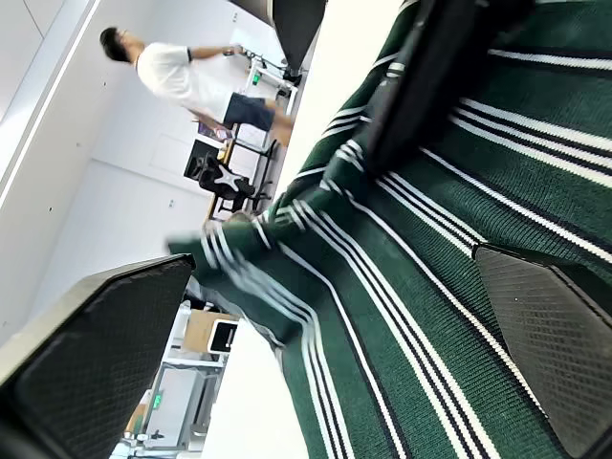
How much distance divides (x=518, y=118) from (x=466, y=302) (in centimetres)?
8.1

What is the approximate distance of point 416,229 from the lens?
14.9cm

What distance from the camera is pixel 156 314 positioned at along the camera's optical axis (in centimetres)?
7.6

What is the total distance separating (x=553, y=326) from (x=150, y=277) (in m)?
0.10

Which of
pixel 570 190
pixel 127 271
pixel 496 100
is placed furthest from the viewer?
pixel 496 100

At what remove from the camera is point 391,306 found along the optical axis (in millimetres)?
146

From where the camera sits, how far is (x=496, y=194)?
4.72 inches

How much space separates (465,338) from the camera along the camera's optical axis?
110 mm

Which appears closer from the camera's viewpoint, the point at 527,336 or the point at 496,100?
the point at 527,336

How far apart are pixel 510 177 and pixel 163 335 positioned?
0.14 metres

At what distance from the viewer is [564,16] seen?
119 mm

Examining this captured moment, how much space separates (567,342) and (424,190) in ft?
0.35

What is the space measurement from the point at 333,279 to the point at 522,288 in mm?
126

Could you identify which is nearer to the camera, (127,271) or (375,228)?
(127,271)

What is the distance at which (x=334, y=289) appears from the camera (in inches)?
7.51

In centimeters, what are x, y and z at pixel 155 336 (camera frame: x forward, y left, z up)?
(7.5, 4.2, -2.4)

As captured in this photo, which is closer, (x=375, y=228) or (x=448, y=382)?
(x=448, y=382)

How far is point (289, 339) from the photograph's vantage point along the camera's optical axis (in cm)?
20.9

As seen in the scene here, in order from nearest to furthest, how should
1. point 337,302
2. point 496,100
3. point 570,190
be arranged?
point 570,190 < point 496,100 < point 337,302

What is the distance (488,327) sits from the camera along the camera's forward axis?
0.10 meters

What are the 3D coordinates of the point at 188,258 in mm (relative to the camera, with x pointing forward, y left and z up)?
(92, 41, -4)

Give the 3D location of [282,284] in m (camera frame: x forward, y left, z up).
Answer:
(0.194, 0.023, -0.026)
